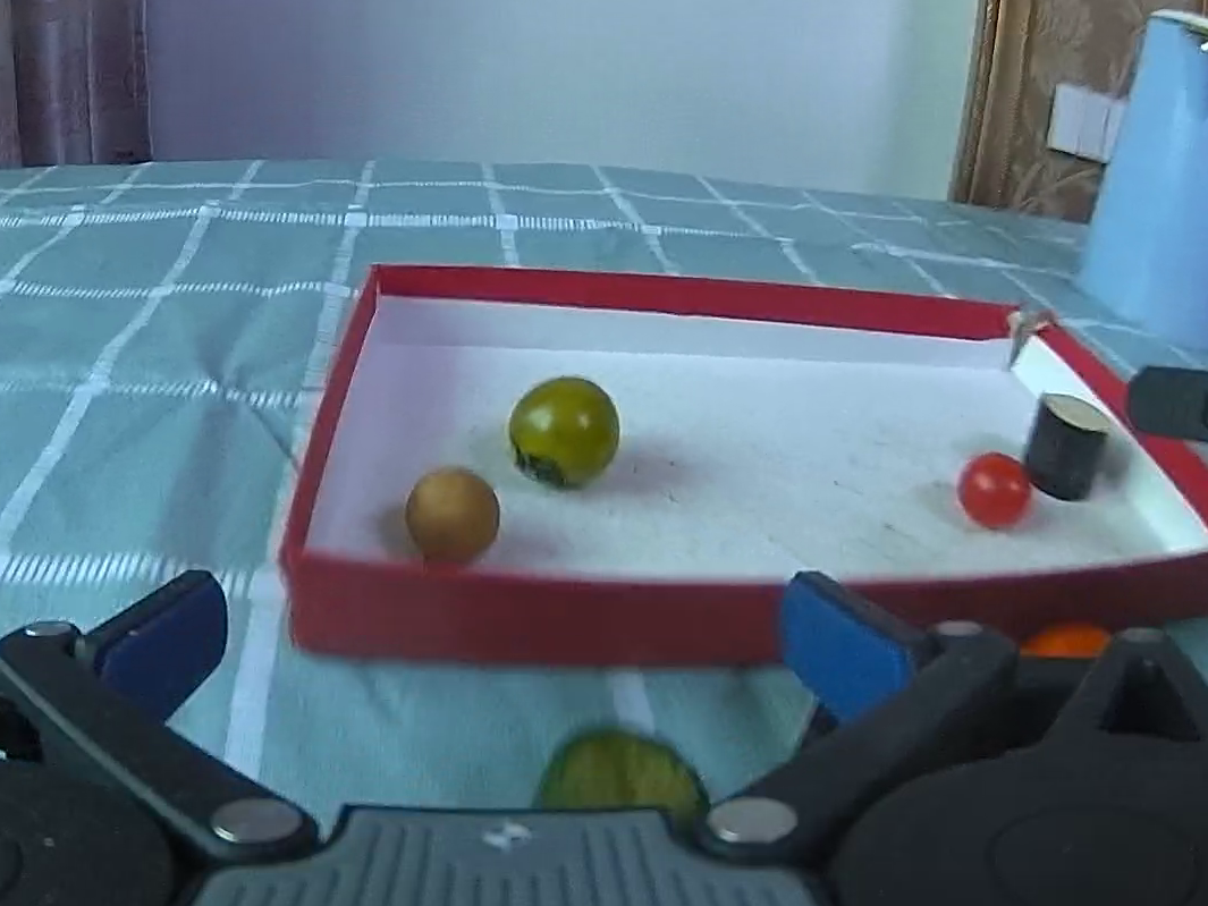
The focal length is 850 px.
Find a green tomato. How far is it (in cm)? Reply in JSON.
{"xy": [562, 433], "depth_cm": 25.8}
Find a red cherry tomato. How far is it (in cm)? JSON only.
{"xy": [993, 490], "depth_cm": 25.7}
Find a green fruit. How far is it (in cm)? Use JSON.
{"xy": [622, 773], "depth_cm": 14.5}
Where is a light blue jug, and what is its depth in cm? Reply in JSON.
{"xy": [1183, 212], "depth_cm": 44.7}
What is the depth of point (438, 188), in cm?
59.3
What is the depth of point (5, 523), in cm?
23.0
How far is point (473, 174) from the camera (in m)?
0.64
